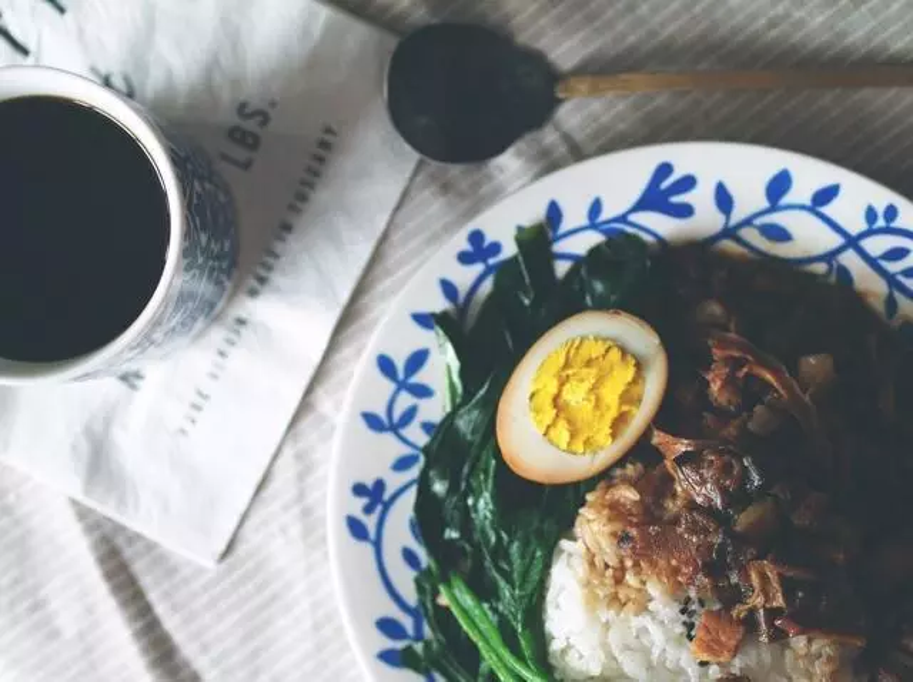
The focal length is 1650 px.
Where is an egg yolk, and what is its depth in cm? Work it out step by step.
Location: (585, 394)
Endpoints: (549, 441), (621, 348)
Size in the image = √((621 − 549)² + (441 − 348)²) = 118 px
Real size ≈ 3.3 cm
Distance = focal length × real size / size in the image = 1650 × 3.3 / 118 = 46.1 cm
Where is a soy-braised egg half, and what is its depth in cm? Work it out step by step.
Location: (581, 397)
Endpoints: (514, 471), (648, 324)
Size in the image = √((648 − 514)² + (471 − 324)²) = 199 px
Real size ≈ 5.5 cm
Distance = focal length × real size / size in the image = 1650 × 5.5 / 199 = 45.6 cm
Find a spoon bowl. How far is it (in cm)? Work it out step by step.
Location: (467, 92)
Endpoints: (385, 89), (557, 96)
Size in the image = √((557 − 385)² + (96 − 89)²) = 172 px
Real size ≈ 5.0 cm
Distance = focal length × real size / size in the image = 1650 × 5.0 / 172 = 48.0 cm
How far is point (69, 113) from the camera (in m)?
0.436
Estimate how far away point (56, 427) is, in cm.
50.1
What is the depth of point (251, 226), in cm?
49.3
